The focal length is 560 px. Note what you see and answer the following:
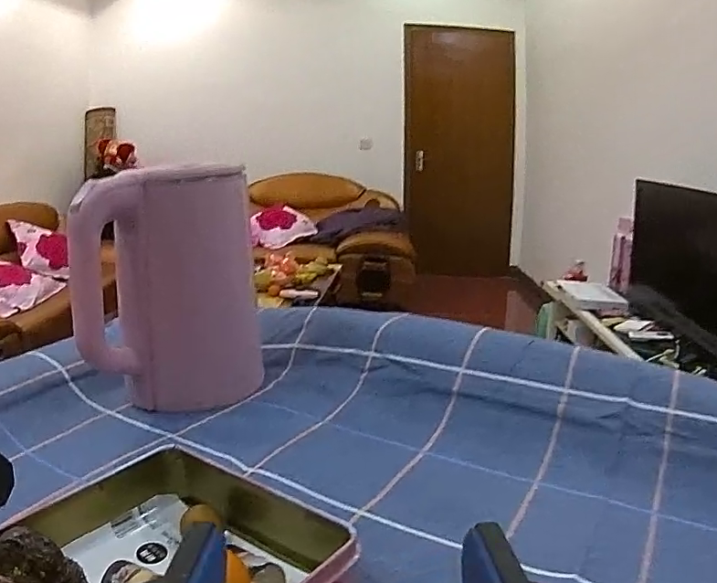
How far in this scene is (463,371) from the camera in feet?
1.524

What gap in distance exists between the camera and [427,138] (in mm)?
4356

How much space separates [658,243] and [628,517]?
181.9cm

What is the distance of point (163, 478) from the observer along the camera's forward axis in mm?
325

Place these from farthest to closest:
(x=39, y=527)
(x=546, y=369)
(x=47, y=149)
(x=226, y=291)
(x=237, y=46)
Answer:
(x=237, y=46)
(x=47, y=149)
(x=226, y=291)
(x=546, y=369)
(x=39, y=527)

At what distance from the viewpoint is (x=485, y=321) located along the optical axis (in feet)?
11.268

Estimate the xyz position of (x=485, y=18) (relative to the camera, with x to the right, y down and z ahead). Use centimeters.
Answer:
(102.6, -226.4, 413.1)

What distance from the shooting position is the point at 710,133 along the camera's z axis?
5.597ft

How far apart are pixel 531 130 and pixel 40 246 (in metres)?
3.518

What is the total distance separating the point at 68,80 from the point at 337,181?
7.727 feet

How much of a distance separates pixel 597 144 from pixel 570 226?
0.621 m

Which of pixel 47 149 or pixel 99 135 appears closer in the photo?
pixel 47 149

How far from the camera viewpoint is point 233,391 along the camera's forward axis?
1.635 ft

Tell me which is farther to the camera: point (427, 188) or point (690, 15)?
point (427, 188)

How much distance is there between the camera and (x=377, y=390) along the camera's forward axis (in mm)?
488

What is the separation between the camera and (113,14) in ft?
13.484

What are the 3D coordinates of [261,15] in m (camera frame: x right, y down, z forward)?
(-0.751, -2.274, 4.139)

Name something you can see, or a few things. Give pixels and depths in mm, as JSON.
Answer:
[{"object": "blue checked cloth", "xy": [517, 492], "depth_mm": 354}]
